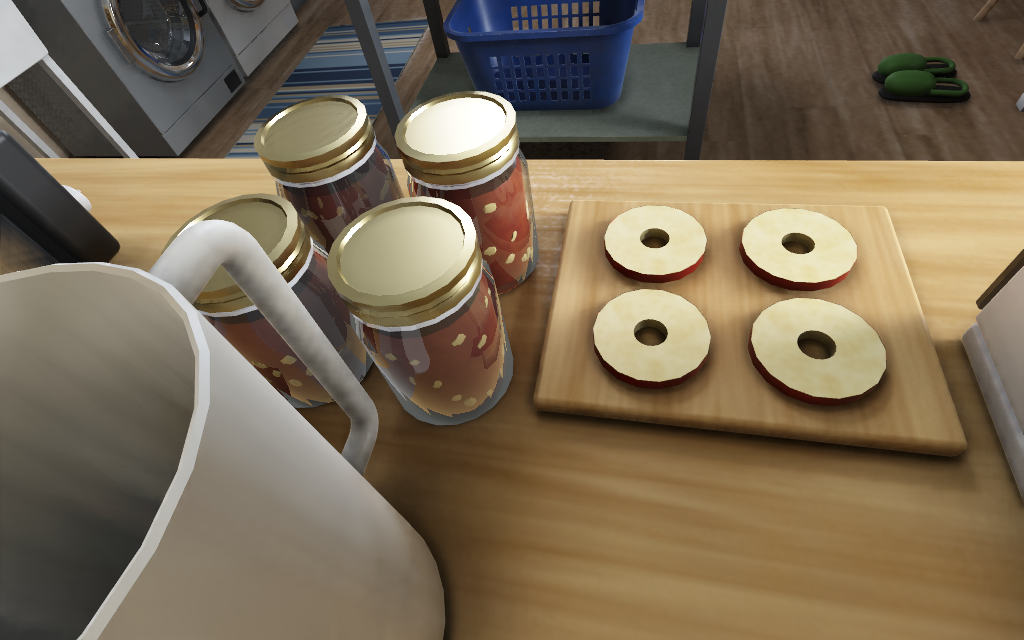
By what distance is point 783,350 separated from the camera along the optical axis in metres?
0.29

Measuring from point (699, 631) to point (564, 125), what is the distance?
1.56 meters

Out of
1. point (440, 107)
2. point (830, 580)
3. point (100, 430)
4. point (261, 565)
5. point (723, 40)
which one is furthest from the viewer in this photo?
point (723, 40)

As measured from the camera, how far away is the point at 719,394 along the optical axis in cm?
28.7

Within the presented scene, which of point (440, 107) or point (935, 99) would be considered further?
point (935, 99)

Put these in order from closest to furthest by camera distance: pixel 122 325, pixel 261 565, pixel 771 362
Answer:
1. pixel 261 565
2. pixel 122 325
3. pixel 771 362

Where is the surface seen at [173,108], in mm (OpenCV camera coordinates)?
(-1420, -887, 2165)

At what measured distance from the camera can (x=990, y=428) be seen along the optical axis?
27.0 cm

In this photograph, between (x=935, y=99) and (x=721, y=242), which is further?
(x=935, y=99)

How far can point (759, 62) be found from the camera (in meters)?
2.07

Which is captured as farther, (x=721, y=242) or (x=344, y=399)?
(x=721, y=242)

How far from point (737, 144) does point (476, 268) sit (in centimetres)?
182.4

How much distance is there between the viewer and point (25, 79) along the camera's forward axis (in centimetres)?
202.7

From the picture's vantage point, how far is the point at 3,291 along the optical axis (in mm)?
134

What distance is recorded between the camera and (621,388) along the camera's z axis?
0.30 m

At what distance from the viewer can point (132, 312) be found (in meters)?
0.14

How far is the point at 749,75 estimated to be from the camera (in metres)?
2.02

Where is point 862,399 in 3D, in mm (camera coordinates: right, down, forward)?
(186, 42, 275)

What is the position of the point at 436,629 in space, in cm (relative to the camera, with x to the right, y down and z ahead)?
(-3.3, 13.7, 22.8)

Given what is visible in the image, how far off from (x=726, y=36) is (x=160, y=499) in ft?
8.61

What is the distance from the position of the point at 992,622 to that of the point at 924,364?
0.403ft

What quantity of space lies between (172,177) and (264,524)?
0.54m

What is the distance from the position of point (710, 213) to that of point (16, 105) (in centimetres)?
295.7
